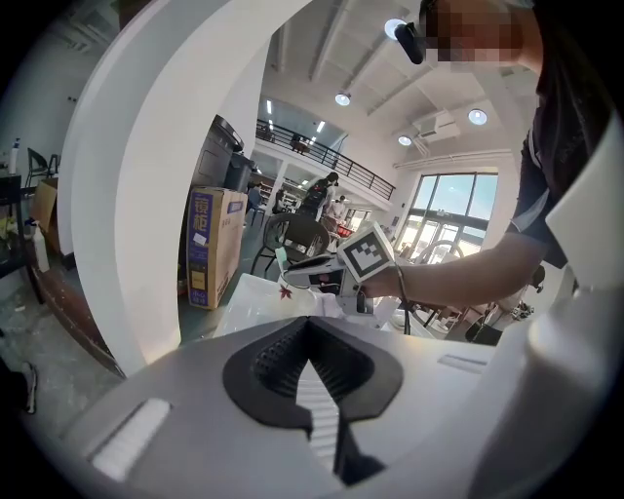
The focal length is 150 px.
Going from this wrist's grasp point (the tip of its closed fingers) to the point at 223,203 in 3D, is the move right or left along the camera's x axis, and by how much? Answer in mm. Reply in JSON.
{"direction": "left", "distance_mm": 414}

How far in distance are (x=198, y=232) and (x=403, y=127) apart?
24.822 ft

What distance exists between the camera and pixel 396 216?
19.607 feet

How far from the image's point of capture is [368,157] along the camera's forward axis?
5.518 meters

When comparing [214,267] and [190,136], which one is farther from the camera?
[214,267]

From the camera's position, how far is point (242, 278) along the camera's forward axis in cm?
37.5

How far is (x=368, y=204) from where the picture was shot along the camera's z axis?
6.707 m

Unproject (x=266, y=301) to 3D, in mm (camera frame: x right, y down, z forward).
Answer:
(-105, 133, 337)

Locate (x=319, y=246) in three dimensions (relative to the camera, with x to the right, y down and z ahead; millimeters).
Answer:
(82, -9, 1287)

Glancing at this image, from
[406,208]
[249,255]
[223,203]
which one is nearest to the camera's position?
[223,203]

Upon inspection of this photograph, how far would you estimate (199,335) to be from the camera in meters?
0.577

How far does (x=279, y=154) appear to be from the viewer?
17.144ft

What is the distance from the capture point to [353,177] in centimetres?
599.4

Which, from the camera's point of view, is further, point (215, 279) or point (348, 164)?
point (348, 164)

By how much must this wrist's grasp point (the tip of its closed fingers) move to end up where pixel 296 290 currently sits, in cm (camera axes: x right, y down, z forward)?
(-3.7, 4.3, 20.4)

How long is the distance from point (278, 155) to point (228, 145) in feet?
17.856

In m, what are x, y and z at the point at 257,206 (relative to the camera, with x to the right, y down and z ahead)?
(-1.316, -1.039, 3.529)

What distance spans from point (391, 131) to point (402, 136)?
68.2cm

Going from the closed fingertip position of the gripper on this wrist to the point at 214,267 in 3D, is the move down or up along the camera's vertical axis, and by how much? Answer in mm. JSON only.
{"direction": "down", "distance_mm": 52}

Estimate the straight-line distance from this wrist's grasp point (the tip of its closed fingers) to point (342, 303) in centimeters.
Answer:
16.6

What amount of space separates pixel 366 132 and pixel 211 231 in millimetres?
6805

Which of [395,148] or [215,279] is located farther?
[395,148]

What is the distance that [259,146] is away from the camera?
499.3 cm

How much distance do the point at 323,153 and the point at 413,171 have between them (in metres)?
4.164

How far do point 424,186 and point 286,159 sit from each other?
6028 mm

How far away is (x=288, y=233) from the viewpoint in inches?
54.24

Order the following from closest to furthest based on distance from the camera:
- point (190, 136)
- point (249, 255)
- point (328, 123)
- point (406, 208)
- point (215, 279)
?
1. point (190, 136)
2. point (215, 279)
3. point (249, 255)
4. point (328, 123)
5. point (406, 208)
